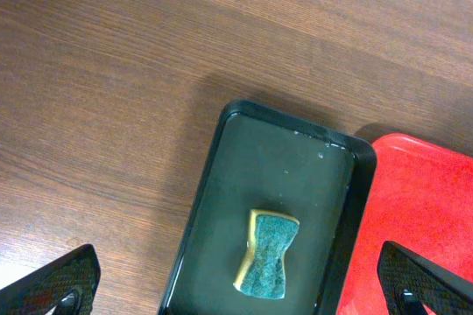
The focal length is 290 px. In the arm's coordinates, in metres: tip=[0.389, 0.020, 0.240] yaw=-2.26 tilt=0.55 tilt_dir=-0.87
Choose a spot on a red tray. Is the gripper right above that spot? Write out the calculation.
Red tray: pixel (443, 193)
Spot straight below the gripper: (216, 203)
Offset right in the picture ≈ 0.302 m
Offset up in the picture ≈ 0.011 m
Picture right, in the arm's axes = (cos(yaw), sin(yaw)) = (cos(-2.26), sin(-2.26)) = (-0.636, -0.772)
Picture up, in the arm's axes = (-sin(yaw), cos(yaw)) = (0.772, -0.636)
Move = offset right × picture right + offset up × picture up = 0.302 × (-0.636, -0.772) + 0.011 × (0.772, -0.636) = (-0.184, -0.240) m
Goal = tip + move = (0.389, 0.020) + (-0.184, -0.240) = (0.205, -0.220) m
Distance to move = √((-0.184)² + (-0.240)²) = 0.302 m
Lined up (within 0.02 m)? 0.302 ≥ 0.02, so no
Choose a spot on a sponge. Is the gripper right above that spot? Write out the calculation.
Sponge: pixel (273, 227)
Spot straight below the gripper: (216, 203)
Offset right in the picture ≈ 0.063 m
Offset up in the picture ≈ -0.025 m
Picture right, in the arm's axes = (cos(yaw), sin(yaw)) = (cos(-2.26), sin(-2.26)) = (-0.636, -0.772)
Picture up, in the arm's axes = (-sin(yaw), cos(yaw)) = (0.772, -0.636)
Move = offset right × picture right + offset up × picture up = 0.063 × (-0.636, -0.772) + (-0.025) × (0.772, -0.636) = (-0.059, -0.033) m
Goal = tip + move = (0.389, 0.020) + (-0.059, -0.033) = (0.330, -0.013) m
Distance to move = √((-0.059)² + (-0.033)²) = 0.068 m
Lined up (within 0.02 m)? 0.068 ≥ 0.02, so no
